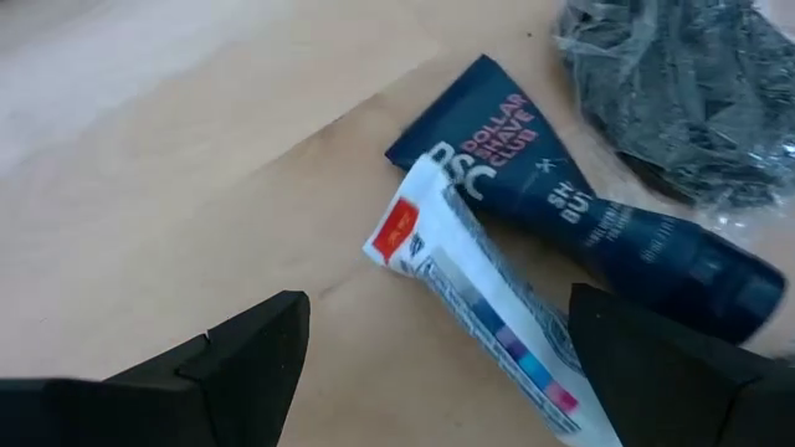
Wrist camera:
Query: Suppose the image is mirrored top-to-bottom; is the dark blue tube at [584, 212] then positioned lower in it than the white-and-blue tube at [478, 298]?
A. yes
B. no
Result: A
Query: If the robot collected items in top-down order as shown in the photo, which of the dark blue tube at [584, 212] or the white-and-blue tube at [478, 298] would be collected later?
A. the white-and-blue tube
B. the dark blue tube
Result: A
